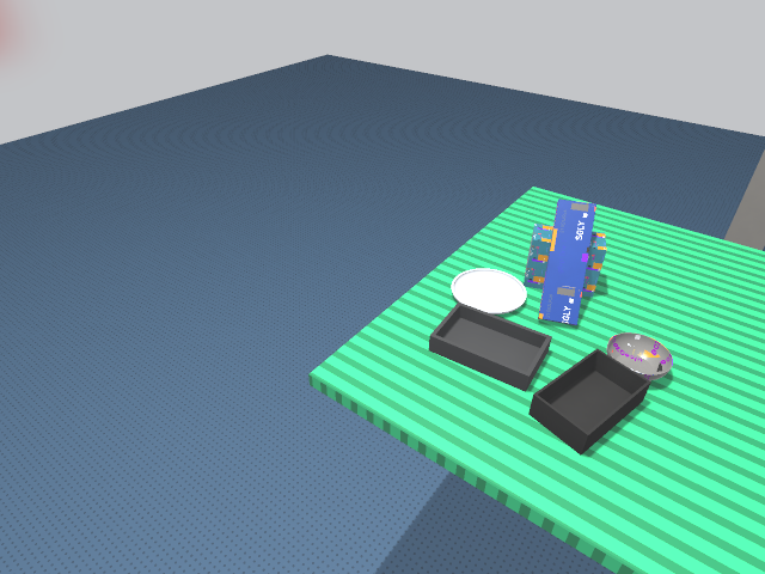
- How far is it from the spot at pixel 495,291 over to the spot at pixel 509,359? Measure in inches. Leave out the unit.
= 8
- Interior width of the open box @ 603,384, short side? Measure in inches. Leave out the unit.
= 3
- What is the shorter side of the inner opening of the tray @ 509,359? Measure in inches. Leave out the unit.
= 4
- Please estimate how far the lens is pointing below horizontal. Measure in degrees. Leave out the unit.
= 36
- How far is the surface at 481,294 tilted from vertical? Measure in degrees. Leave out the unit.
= 90
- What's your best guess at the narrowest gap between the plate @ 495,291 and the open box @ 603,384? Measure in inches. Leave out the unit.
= 7
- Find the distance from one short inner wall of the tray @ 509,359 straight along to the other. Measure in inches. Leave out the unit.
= 6
